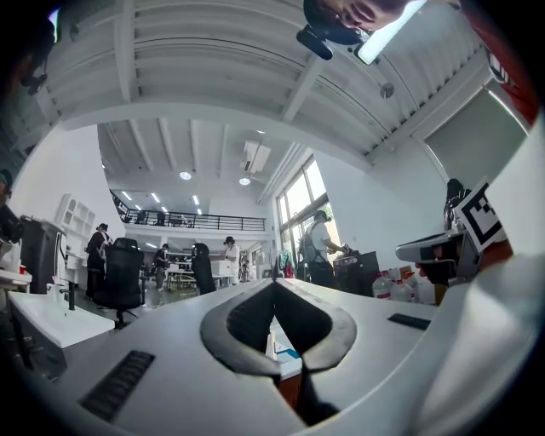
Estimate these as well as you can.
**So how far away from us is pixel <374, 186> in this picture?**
Depth: 222.2 centimetres.

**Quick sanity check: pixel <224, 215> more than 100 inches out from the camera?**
yes

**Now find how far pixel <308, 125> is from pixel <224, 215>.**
Around 611.4 centimetres, point to point.

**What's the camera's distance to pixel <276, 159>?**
Around 593.6 centimetres.

